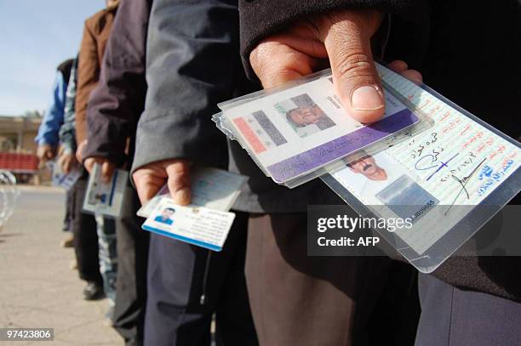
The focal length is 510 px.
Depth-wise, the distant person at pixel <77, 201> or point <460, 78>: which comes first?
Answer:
Point <460, 78>.
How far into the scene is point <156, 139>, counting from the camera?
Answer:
About 147.7 cm.
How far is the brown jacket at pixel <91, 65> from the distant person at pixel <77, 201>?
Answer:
About 81.3 cm.
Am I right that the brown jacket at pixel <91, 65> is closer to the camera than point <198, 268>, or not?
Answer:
No.
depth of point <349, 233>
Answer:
About 143.3 cm.
